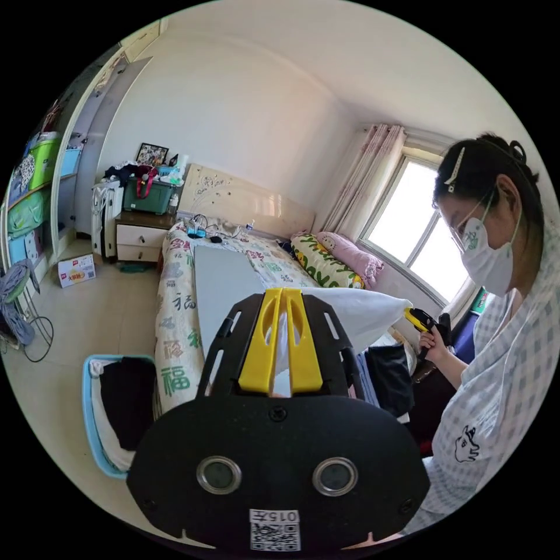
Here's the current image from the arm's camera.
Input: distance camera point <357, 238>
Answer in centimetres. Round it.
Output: 170 centimetres
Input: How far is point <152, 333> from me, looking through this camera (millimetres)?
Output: 753 millimetres
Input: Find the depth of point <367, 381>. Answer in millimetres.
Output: 482 millimetres
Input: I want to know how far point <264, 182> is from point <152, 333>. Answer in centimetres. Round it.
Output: 174 centimetres
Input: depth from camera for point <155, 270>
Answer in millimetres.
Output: 1158 millimetres
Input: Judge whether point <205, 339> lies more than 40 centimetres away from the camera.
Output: Yep
